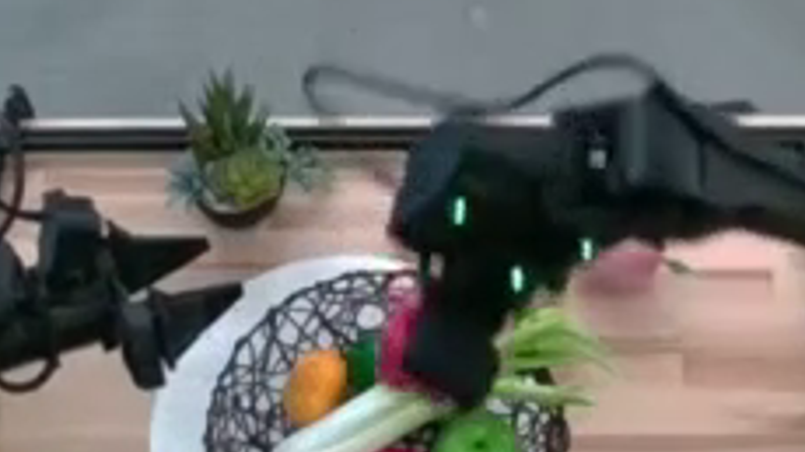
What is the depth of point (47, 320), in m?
0.780
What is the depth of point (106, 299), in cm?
79.3
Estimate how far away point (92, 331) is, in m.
0.796
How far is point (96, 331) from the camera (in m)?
0.797
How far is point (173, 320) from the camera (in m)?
0.794
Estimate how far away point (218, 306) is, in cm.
80.9
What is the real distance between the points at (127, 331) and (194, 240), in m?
0.151
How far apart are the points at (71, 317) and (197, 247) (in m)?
0.128
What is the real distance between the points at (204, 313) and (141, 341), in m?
0.073
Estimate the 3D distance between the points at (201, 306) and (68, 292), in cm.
9.2
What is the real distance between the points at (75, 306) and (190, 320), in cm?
8.1
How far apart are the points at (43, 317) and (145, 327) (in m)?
0.090
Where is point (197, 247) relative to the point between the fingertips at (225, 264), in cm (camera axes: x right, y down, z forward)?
-2.5, -1.4, 2.6
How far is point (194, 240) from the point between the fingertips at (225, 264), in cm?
4.0
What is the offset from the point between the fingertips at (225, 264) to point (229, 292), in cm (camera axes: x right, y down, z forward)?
0.8, 2.1, -3.8
